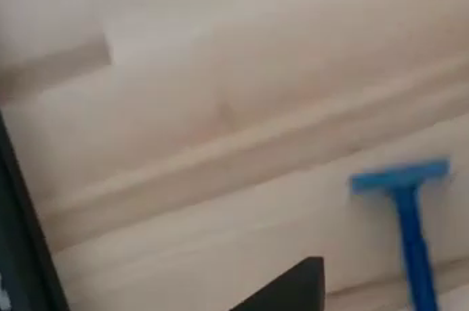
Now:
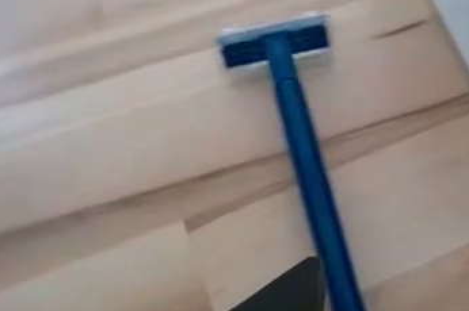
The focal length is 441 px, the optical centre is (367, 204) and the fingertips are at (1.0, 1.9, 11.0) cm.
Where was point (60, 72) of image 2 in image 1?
[203, 178]
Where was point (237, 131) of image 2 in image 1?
[363, 252]
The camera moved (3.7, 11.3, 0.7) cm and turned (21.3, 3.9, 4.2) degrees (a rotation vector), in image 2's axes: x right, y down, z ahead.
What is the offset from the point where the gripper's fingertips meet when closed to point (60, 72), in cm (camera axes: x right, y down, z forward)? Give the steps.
Same point in image 1: (203, 178)
Lens distortion: small
Corrected for the turn = (203, 178) rotated by (-21.3, -3.9, -4.2) degrees = (162, 363)
Shift in y = 363 - 72 = 291 px
Pixels from centre = 363 - 204 = 159 px
Depth = (focal length × move down - pixels from centre × move ahead) / shift = (441 × 11.3 - 159 × 0.7) / 291 = (4983.3 - 111.3) / 291 = 4872 / 291 = 16.7 cm
Right of the camera ≈ -11.8 cm
Down from the camera ≈ -5.1 cm
Offset = (right, down, depth) - fingertips = (-11.8, -5.1, 16.7) - (1.0, 1.9, 11.0) = (-12.8, -7.0, 5.7) cm
Is that point where the fingertips would close? no
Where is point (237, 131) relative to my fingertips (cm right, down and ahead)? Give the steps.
Same point in image 1: (363, 252)
Lens distortion: small
Corrected for the turn = (363, 252) rotated by (-21.3, -3.9, -4.2) degrees = (341, 435)
Shift in y = 435 - 131 = 304 px
Pixels from centre = 435 - 204 = 231 px
Depth = (focal length × move down - pixels from centre × move ahead) / shift = (441 × 11.3 - 231 × 0.7) / 304 = (4983.3 - 161.7) / 304 = 4821.6 / 304 = 15.9 cm
Right of the camera = (x - centre x) × depth / focal length = (237 - 367) × 15.9 / 441 = -4.7 cm
Down from the camera = (y - centre y) × depth / focal length = (131 - 204) × 15.9 / 441 = -2.6 cm
Offset = (right, down, depth) - fingertips = (-4.7, -2.6, 15.9) - (1.0, 1.9, 11.0) = (-5.7, -4.5, 4.9) cm
Is that point where the fingertips would close? no
